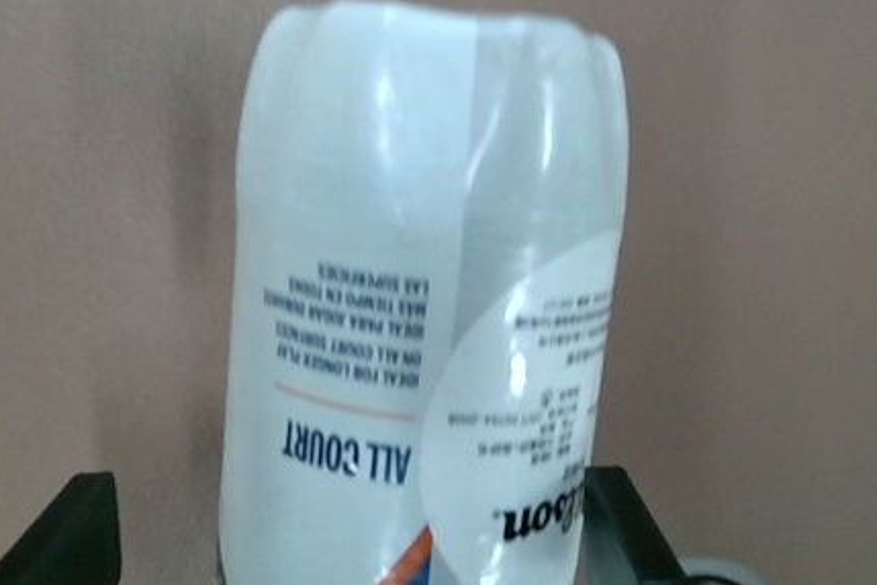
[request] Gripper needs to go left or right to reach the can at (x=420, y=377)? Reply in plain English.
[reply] Relative to my fingers, the can at (x=420, y=377) is on my right.
